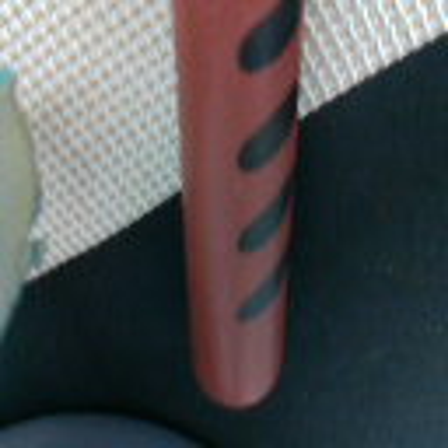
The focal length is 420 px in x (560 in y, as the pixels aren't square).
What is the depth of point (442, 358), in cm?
10.4
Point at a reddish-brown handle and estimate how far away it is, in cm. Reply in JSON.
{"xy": [239, 61], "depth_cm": 5.6}
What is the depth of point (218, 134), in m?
0.061
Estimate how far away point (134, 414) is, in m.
0.113
